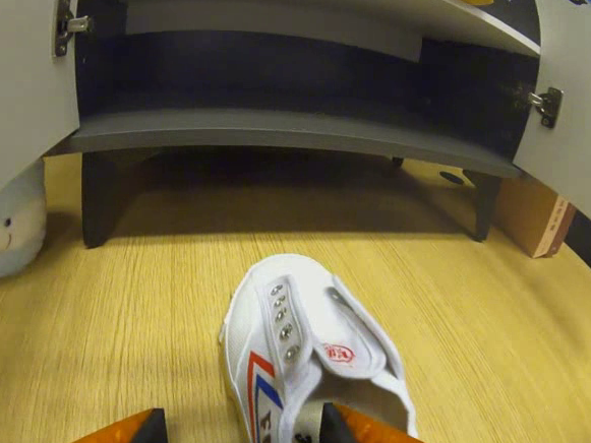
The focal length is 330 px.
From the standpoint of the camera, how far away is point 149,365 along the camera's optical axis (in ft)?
0.60

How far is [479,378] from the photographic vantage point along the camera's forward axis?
0.21m

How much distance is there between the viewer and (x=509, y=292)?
31.4 cm

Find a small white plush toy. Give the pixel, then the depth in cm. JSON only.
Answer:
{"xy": [4, 229], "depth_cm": 19.3}

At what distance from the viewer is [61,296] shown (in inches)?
8.47

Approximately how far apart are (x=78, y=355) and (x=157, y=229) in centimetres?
17.2

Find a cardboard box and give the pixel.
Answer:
[534,215]

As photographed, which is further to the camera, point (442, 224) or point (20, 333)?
point (442, 224)

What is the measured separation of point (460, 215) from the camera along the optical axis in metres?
0.45

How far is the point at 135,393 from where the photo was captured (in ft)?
0.53

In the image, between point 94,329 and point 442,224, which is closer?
point 94,329

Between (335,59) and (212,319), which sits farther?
(335,59)

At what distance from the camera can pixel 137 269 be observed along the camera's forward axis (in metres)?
0.26

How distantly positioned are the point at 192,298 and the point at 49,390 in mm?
141

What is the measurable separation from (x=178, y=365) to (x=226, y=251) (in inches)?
5.36

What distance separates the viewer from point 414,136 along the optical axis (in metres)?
0.32

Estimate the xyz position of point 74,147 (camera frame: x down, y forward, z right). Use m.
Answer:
(-0.073, 0.207, -0.166)

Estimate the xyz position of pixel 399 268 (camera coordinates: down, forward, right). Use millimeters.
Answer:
(51, 317, 106)

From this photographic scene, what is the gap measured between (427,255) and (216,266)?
9.07 inches
